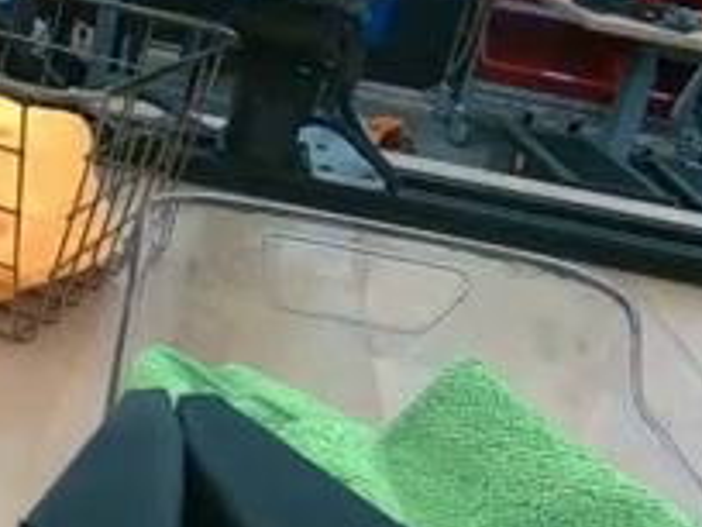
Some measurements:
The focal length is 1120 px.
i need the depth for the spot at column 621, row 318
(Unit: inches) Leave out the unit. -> 27.6
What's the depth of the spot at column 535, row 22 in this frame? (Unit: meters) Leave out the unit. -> 3.734
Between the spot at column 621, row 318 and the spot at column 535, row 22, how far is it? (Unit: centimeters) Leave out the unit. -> 315.9
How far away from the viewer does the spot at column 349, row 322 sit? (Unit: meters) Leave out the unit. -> 0.594
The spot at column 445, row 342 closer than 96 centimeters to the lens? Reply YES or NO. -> YES
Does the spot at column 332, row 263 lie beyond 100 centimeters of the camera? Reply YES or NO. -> NO
